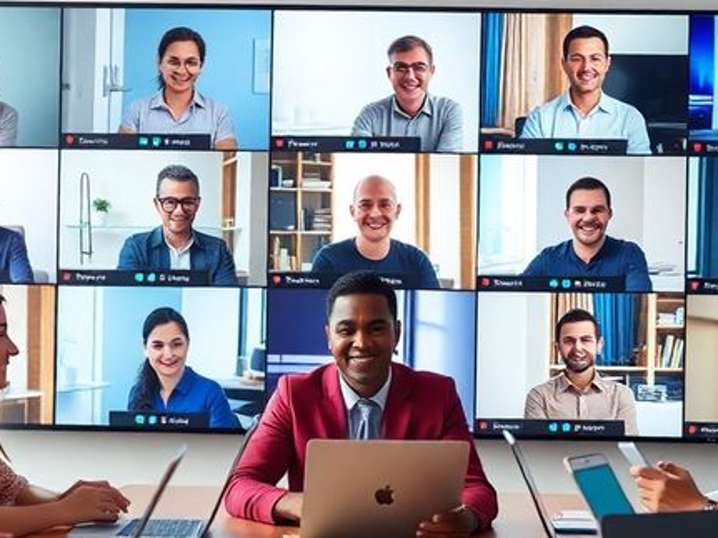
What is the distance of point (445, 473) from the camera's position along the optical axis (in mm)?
3056

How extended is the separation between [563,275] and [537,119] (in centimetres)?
50

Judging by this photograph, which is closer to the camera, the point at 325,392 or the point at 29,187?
the point at 325,392

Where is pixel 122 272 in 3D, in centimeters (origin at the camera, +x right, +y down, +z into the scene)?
(-75, 1, 504)

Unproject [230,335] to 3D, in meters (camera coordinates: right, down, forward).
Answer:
(-0.41, 0.21, 5.03)

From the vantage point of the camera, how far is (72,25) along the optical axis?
5.04 metres

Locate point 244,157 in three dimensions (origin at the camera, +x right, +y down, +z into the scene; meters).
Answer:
(-0.36, -0.35, 5.03)

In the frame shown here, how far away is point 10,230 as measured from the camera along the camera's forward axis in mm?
5073

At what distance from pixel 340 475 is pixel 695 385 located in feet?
7.27

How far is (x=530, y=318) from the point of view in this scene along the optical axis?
196 inches

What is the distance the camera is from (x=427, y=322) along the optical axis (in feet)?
16.4

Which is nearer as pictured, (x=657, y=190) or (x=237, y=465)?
(x=237, y=465)

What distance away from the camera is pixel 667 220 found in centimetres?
497

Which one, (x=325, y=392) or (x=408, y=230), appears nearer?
(x=325, y=392)

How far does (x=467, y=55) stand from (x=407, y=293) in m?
0.77

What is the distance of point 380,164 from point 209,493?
4.53ft

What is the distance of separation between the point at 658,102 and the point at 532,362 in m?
0.90

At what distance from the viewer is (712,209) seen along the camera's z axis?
16.2ft

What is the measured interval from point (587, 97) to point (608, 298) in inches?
25.0

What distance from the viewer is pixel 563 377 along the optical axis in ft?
16.3

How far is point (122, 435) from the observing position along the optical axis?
5136mm
